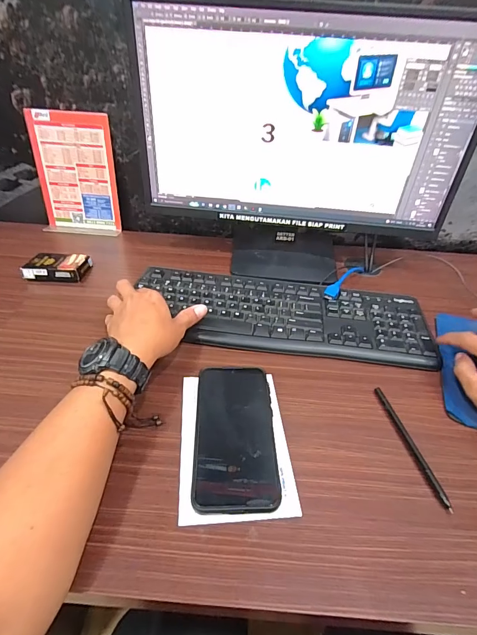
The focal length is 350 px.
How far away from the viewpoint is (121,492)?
0.32m

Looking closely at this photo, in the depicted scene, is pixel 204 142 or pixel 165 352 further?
pixel 204 142

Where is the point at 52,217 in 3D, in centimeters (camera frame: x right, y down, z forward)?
(-38.7, -20.8, 72.4)

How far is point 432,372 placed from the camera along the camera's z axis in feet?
1.46

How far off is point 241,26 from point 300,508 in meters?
0.57

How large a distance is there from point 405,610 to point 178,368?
312mm

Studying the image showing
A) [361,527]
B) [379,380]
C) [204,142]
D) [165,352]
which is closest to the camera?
[361,527]

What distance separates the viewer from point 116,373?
12.74 inches

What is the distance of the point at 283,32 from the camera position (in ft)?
1.49

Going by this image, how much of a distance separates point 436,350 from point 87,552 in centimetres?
44.4

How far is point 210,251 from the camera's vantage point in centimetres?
67.6

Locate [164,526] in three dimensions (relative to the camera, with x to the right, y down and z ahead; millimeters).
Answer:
(-63, 178, 296)

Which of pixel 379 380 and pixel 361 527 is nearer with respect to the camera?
pixel 361 527

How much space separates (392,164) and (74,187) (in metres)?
0.58

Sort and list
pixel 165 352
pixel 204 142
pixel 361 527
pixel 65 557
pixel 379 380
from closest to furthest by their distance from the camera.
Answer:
pixel 65 557
pixel 361 527
pixel 165 352
pixel 379 380
pixel 204 142

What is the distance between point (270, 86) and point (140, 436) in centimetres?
48.9

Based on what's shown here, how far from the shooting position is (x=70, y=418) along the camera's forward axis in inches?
11.28

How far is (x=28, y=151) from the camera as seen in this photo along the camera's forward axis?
0.67 m

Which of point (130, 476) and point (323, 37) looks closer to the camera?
point (130, 476)

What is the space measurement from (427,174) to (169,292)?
0.44 m

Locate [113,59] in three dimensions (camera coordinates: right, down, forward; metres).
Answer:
(-0.206, -0.426, 0.574)

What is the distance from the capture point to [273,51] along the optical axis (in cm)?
46.5

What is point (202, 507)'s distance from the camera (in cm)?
30.1
